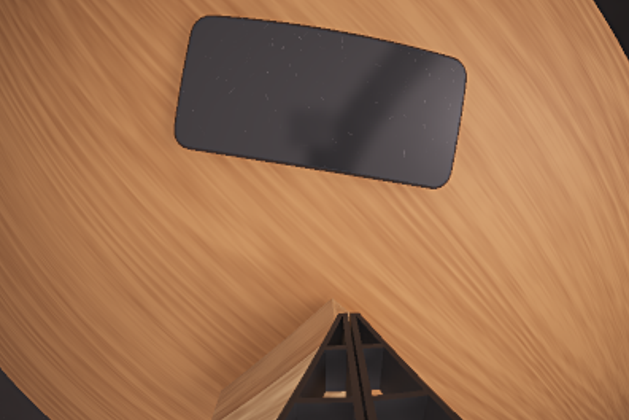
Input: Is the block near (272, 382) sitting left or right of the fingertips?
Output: left
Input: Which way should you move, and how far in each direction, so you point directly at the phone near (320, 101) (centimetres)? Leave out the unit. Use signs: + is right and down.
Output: [-1.2, -9.6]
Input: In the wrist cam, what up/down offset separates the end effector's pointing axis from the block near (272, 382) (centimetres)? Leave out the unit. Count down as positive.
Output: 4.3
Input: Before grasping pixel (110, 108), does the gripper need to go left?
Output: Yes
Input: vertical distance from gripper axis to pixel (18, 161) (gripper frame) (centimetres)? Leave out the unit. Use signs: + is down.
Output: -7.0
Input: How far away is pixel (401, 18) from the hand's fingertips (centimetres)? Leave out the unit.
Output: 15.4
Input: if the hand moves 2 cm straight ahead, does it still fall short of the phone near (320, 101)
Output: Yes
